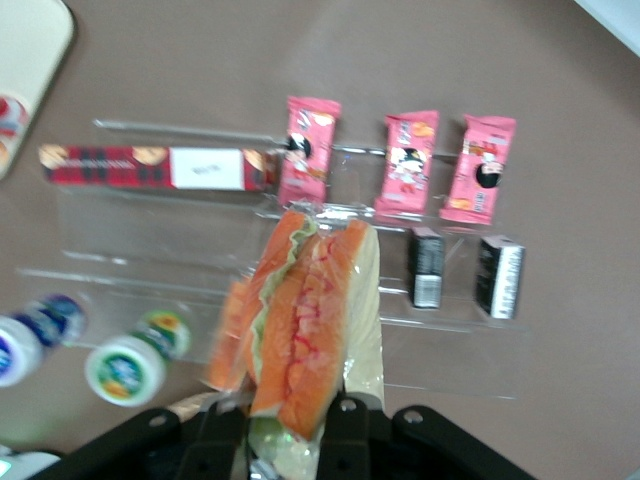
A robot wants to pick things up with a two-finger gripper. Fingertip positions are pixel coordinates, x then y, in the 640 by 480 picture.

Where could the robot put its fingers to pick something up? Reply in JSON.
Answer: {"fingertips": [[435, 157], [508, 174]]}

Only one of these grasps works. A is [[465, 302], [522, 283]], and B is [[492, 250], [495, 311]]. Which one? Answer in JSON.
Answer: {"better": "A", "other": "too_narrow"}

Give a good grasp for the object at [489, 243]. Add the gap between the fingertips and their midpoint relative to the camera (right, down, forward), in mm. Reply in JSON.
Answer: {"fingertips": [[457, 270], [529, 291]], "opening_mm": 79, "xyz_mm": [176, 42, 400]}

